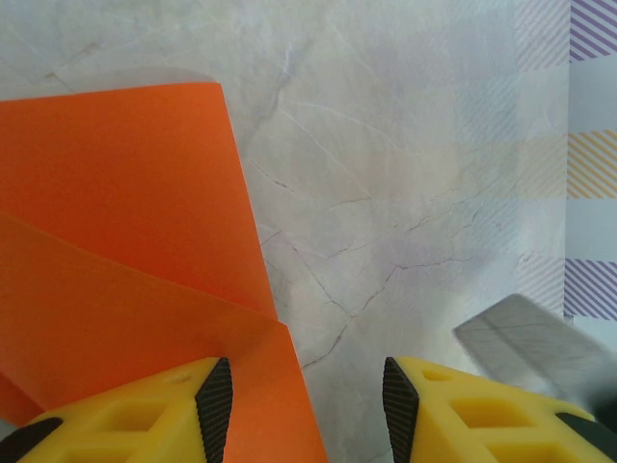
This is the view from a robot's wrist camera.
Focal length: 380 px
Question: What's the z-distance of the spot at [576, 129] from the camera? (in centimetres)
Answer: 48.6 cm.

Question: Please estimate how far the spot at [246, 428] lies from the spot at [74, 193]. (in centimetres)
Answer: 7.6 cm.

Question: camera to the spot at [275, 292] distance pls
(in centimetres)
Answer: 11.2 cm.

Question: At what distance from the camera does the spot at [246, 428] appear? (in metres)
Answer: 0.105 m.

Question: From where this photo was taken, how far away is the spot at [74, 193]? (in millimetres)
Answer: 71 mm.

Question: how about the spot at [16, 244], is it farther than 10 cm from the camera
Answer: No.

